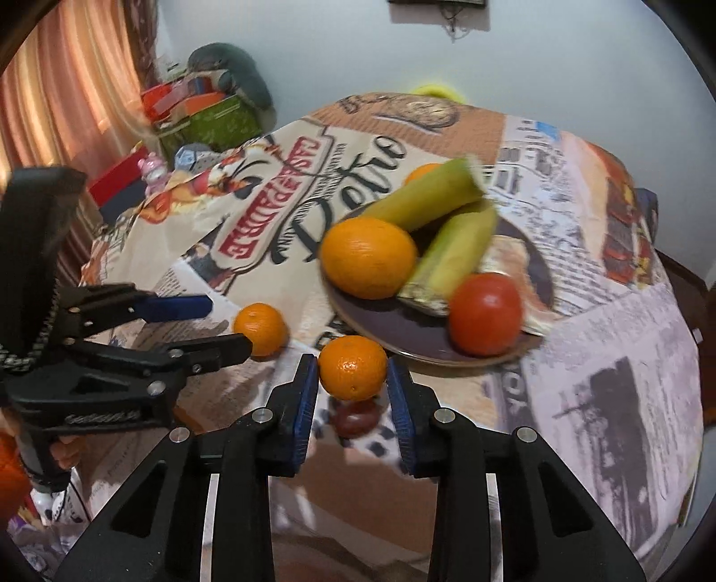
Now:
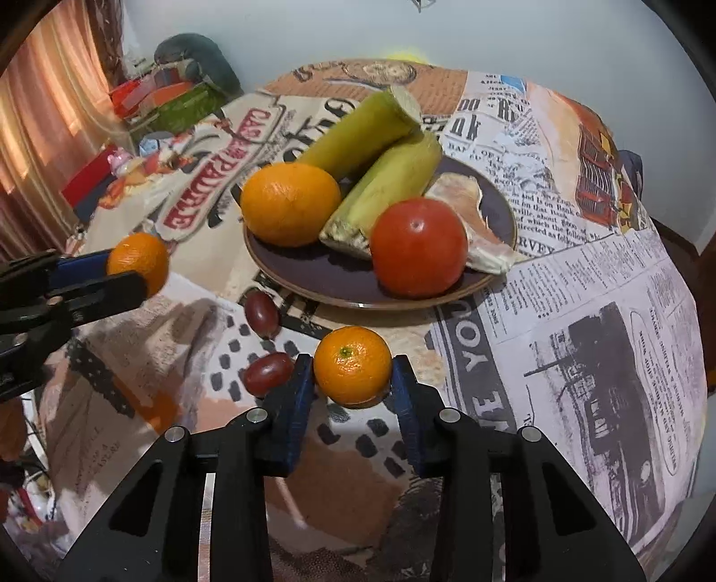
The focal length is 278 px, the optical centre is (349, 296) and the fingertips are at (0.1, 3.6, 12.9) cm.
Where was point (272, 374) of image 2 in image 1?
[363, 422]
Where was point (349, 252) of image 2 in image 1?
[423, 310]
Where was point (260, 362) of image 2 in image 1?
[347, 409]
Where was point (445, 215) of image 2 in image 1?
[512, 290]
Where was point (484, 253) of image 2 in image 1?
[533, 319]
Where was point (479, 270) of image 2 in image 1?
[528, 332]
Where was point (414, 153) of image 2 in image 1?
[481, 221]
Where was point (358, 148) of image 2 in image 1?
[430, 209]
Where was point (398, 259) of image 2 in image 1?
[475, 327]
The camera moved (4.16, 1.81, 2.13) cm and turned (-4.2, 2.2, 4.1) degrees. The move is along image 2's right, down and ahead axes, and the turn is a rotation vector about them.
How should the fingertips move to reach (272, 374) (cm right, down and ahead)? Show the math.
Same point in image 1: (363, 422)
Lens distortion: small
Corrected for the turn = (363, 422) rotated by (4.2, -2.2, -4.1) degrees = (360, 397)
Shift in x = 360 − 272 = 88 px
Pixels from centre = 360 − 349 = 11 px
Depth = (focal length × move right − pixels from centre × move ahead) ÷ shift = (278 × 4.16 − 11 × 2.13) ÷ 88 = (1156.48 − 23.43) ÷ 88 = 1133.05 ÷ 88 = 12.9 cm
Right of the camera ≈ -3.9 cm
Down from the camera ≈ 3.8 cm
Offset = (right, down, depth) − fingertips = (-3.9, 3.8, 12.9) − (0.1, 3.6, 12.9) = (-4.0, 0.2, 0.0) cm
Between the fingers? maybe
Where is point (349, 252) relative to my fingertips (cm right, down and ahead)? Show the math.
Same point in image 1: (423, 310)
Lens distortion: small
Corrected for the turn = (423, 310) rotated by (4.2, -2.2, -4.1) degrees = (412, 285)
Shift in x = 412 − 349 = 63 px
Pixels from centre = 412 − 349 = 63 px
Depth = (focal length × move right − pixels from centre × move ahead) ÷ shift = (278 × 4.16 − 63 × 2.13) ÷ 63 = (1156.48 − 134.19) ÷ 63 = 1022.29 ÷ 63 = 16.2 cm
Right of the camera = (x − centre x) × depth ÷ focal length = (349 − 349) × 16.2 ÷ 278 = 0.0 cm
Down from the camera = (y − centre y) × depth ÷ focal length = (252 − 296) × 16.2 ÷ 278 = -2.6 cm
Offset = (right, down, depth) − fingertips = (0.0, -2.6, 16.2) − (0.1, 3.6, 12.9) = (-0.1, -6.2, 3.3) cm
Between the fingers? no
